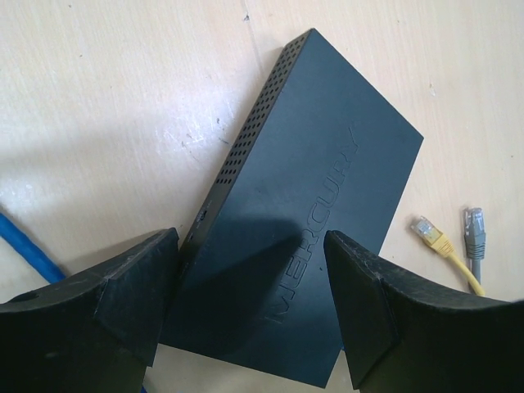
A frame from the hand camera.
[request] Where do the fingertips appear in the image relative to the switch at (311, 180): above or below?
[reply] below
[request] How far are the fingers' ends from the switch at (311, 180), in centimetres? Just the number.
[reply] 3.9
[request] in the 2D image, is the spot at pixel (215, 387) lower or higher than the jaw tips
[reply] lower
